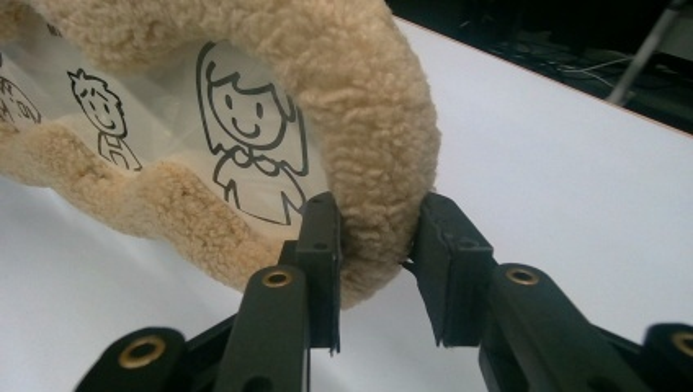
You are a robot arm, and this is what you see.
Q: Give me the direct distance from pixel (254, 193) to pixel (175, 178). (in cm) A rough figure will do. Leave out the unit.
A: 4
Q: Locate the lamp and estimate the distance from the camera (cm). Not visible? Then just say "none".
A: none
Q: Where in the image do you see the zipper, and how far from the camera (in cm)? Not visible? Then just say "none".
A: none
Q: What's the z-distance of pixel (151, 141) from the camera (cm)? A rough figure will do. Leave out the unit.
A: 16
